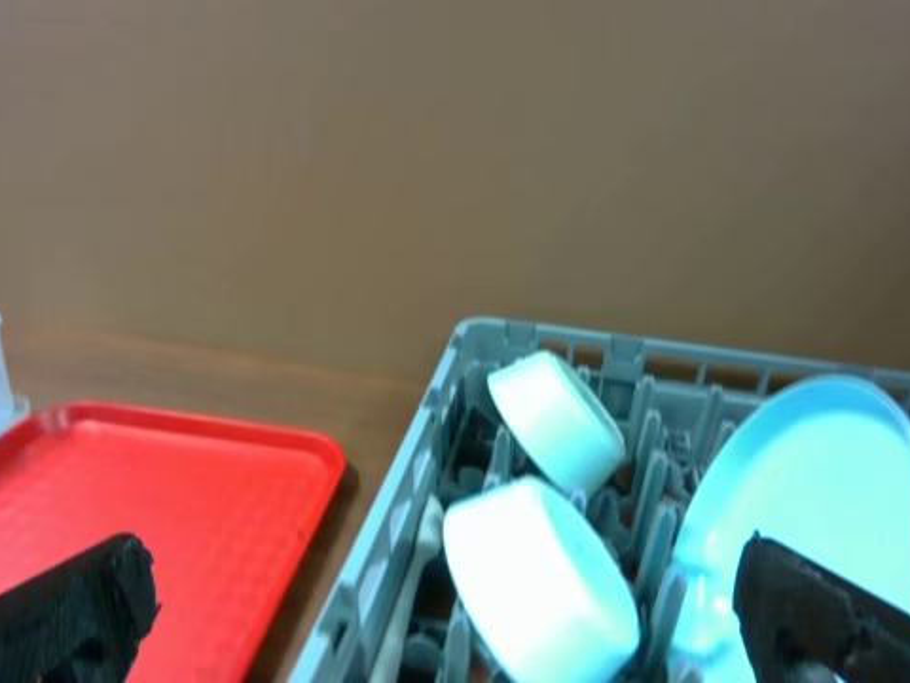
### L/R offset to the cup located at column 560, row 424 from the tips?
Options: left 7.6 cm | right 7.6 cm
right 7.6 cm

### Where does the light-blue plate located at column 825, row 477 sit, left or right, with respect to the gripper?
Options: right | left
right

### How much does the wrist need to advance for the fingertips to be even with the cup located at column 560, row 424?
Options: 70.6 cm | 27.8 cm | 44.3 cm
27.8 cm

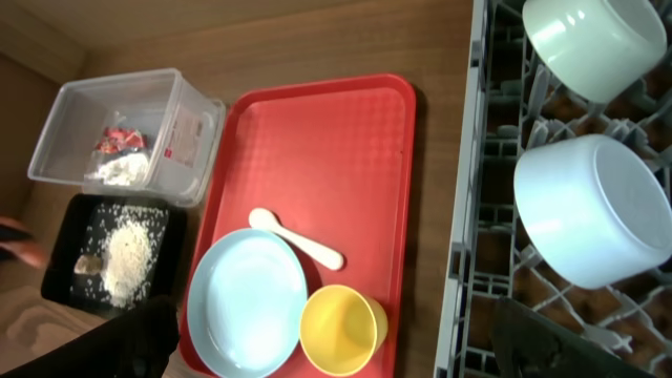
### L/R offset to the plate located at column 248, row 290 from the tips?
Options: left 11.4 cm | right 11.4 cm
left 11.4 cm

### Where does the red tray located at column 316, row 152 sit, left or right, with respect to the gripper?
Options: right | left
left

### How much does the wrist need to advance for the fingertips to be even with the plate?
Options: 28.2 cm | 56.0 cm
28.2 cm

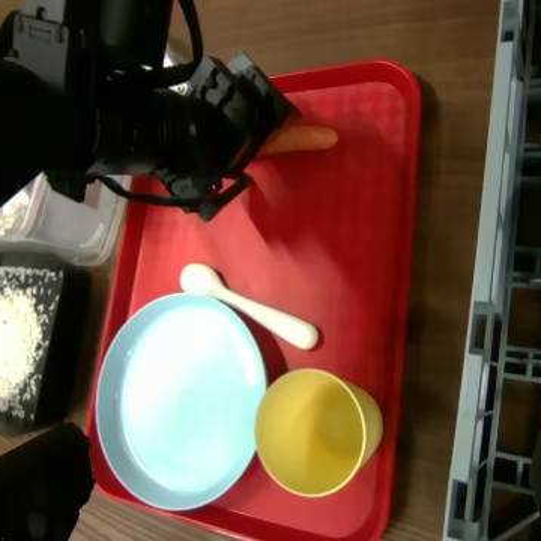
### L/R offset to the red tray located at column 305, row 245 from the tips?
left 0.5 cm

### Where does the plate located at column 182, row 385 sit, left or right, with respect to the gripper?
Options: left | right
left

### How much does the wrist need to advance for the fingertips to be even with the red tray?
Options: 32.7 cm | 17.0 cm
32.7 cm

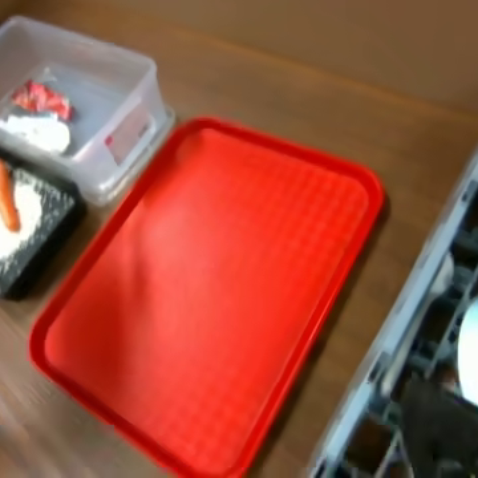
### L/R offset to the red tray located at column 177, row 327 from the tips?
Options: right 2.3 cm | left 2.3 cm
left 2.3 cm

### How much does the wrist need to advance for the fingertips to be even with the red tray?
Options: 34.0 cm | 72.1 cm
34.0 cm

